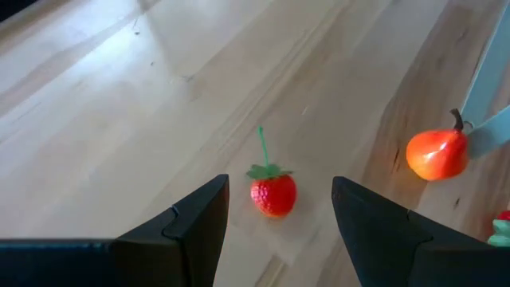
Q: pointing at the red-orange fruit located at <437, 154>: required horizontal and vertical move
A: 9.3 centimetres right and 0.1 centimetres up, then it's aligned.
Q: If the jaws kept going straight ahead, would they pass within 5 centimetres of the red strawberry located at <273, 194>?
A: Yes
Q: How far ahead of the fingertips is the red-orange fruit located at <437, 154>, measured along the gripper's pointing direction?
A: About 4.0 centimetres along the axis.
